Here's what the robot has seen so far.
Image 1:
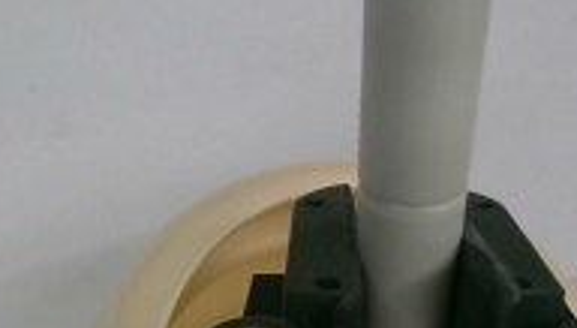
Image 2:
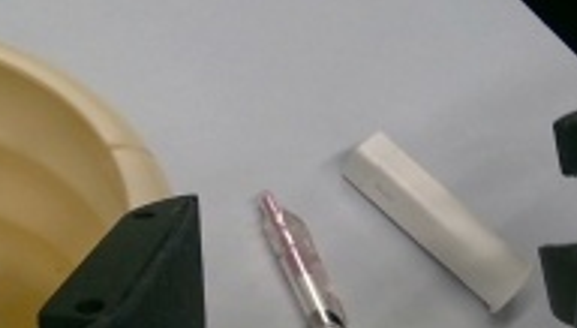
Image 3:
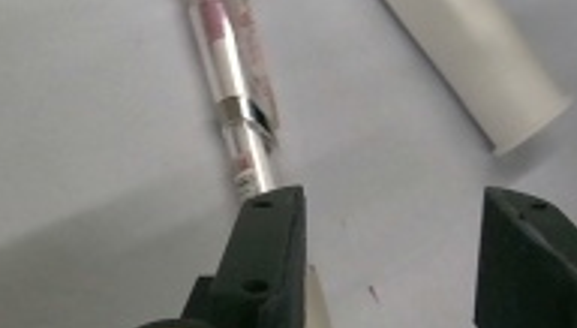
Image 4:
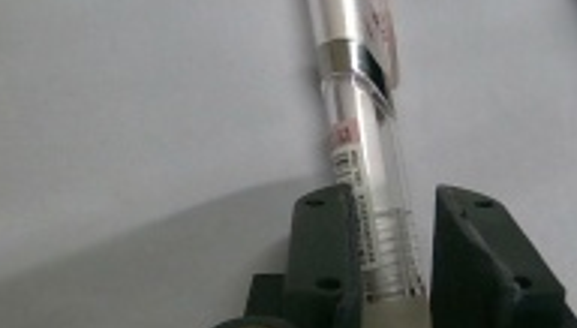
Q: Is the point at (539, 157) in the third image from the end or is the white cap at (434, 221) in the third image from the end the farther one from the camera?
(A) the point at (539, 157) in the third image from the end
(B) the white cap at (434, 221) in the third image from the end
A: (A)
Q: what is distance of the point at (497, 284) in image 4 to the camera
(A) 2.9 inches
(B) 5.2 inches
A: (A)
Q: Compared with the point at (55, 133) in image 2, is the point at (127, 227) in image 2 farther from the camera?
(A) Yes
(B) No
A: (B)
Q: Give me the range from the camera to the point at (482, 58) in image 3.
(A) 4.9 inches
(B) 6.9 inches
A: (B)
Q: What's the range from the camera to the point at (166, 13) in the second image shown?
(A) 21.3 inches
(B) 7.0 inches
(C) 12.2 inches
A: (C)
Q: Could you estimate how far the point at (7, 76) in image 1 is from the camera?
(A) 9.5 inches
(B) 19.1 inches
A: (A)
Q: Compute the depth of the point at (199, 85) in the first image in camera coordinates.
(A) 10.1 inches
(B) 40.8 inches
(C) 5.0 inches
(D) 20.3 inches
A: (A)
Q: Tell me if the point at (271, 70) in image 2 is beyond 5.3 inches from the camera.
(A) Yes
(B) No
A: (A)
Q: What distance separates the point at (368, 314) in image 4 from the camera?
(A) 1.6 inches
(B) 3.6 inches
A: (B)
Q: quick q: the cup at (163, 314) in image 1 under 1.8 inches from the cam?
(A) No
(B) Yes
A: (A)
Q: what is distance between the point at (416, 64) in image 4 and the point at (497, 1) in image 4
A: 1.0 inches.
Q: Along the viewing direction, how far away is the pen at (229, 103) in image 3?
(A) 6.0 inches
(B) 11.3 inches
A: (A)
